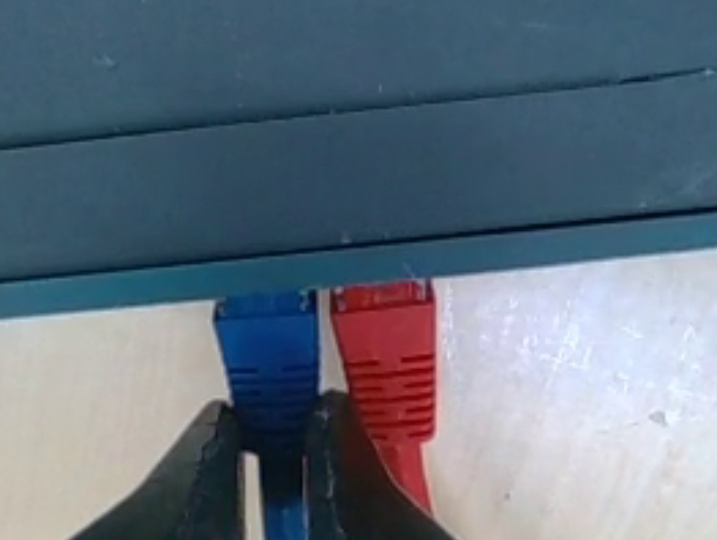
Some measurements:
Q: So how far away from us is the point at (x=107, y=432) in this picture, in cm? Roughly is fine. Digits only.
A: 19
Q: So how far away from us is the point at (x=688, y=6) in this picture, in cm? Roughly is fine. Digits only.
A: 12
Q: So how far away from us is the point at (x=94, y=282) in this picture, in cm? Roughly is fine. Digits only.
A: 13
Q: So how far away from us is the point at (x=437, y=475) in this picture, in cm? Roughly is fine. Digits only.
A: 19
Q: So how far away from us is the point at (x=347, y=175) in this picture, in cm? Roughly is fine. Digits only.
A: 13
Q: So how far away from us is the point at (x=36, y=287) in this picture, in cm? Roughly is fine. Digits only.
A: 13
